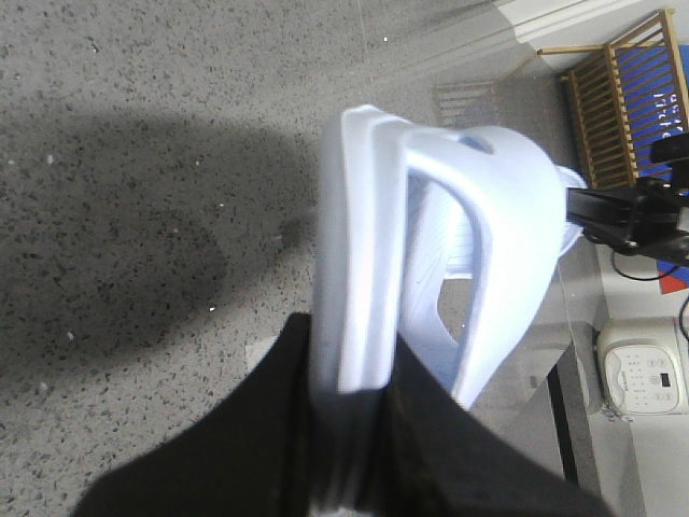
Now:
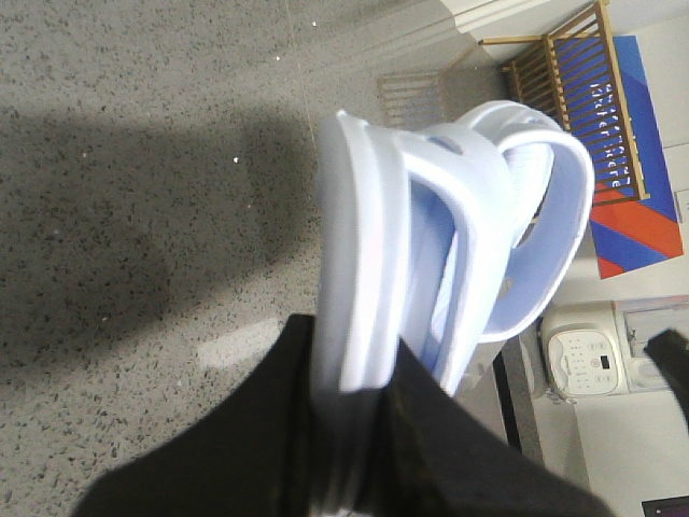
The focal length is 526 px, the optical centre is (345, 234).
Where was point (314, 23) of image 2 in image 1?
[386, 38]
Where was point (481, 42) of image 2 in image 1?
[540, 52]
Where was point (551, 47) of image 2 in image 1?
[612, 57]
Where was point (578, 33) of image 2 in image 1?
[642, 43]
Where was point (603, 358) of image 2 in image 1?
[663, 375]
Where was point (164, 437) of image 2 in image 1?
hidden
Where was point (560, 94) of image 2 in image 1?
[621, 104]
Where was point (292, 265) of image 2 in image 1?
hidden
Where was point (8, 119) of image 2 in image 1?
[135, 125]
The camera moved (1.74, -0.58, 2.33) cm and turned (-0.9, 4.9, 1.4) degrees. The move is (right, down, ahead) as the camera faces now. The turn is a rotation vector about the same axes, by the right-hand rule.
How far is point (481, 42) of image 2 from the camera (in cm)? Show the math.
Match in image 1: (540, 52)
Lens distortion: small
Without the rotation = (540, 52) rotated by (0.9, -4.9, -1.4) degrees = (487, 44)
Shift in x = 487 - 481 = 6 px, too small to triangulate
Depth by eye ~ 129.4 cm
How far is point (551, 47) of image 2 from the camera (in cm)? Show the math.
Match in image 1: (612, 57)
Lens distortion: small
Without the rotation = (612, 57) rotated by (0.9, -4.9, -1.4) degrees = (555, 49)
Shift in x = 555 - 551 = 4 px, too small to triangulate
Depth by eye ~ 134.7 cm
